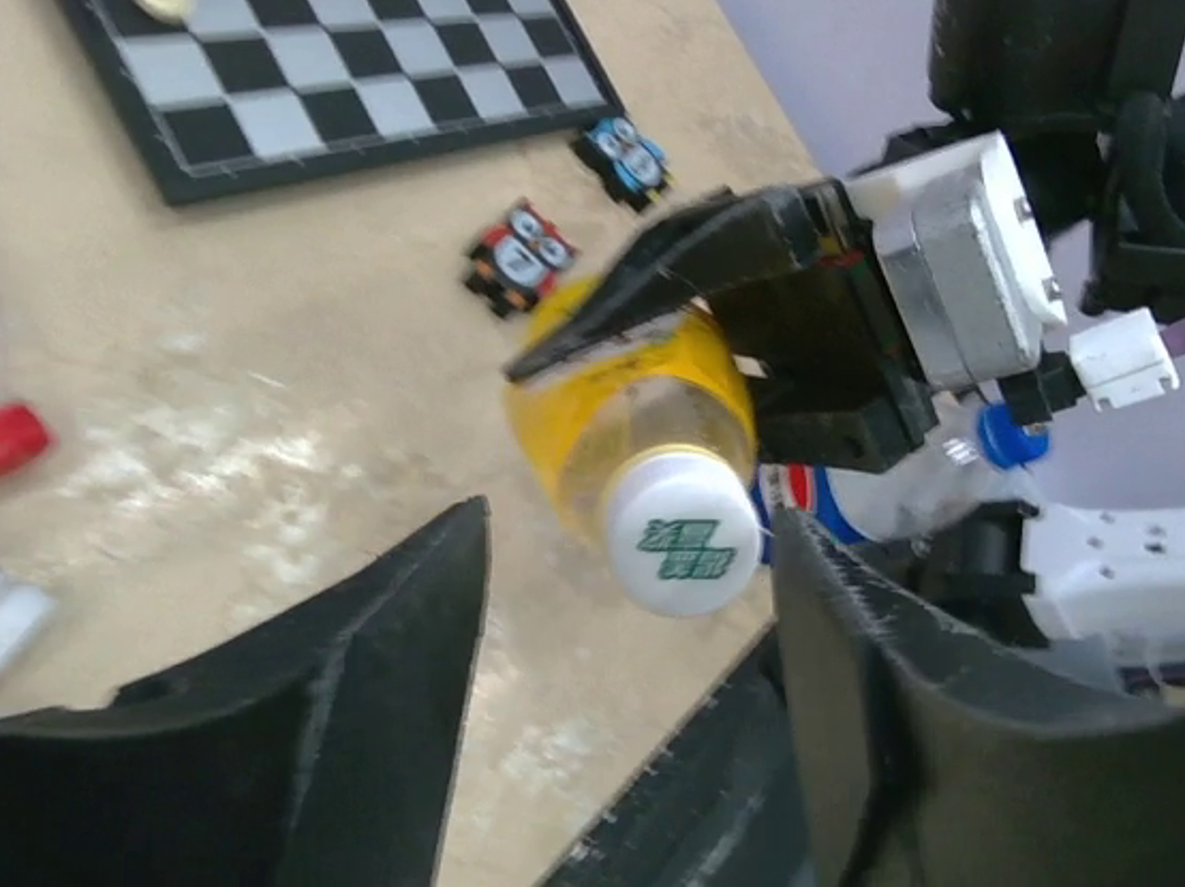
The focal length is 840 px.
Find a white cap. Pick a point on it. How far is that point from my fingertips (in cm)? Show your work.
Where the fingertips would meet: at (626, 518), depth ≈ 14.8 cm
White cap: at (685, 535), depth ≈ 16.2 cm
Ahead = object depth - fingertip depth = 16.2 - 14.8 = 1.4 cm
Right of the fingertips ≈ 1.1 cm
Down from the fingertips ≈ 0.6 cm
Total distance = √(ahead² + right² + down²) = √(1.4² + 1.1² + 0.6²) = 1.9 cm
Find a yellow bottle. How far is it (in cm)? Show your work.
Pixel: (632, 432)
Opposite edges: (562, 520), (754, 434)
Span in the image = √((754 - 562)² + (520 - 434)²) = 210 px
Real span ≈ 5.1 cm
Distance = focal length × real span / span in the image = 840 × 5.1 / 210 = 20.4 cm
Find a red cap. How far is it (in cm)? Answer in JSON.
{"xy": [9, 432], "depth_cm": 30.1}
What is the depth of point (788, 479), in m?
0.436
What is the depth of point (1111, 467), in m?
0.743
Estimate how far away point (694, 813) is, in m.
0.458
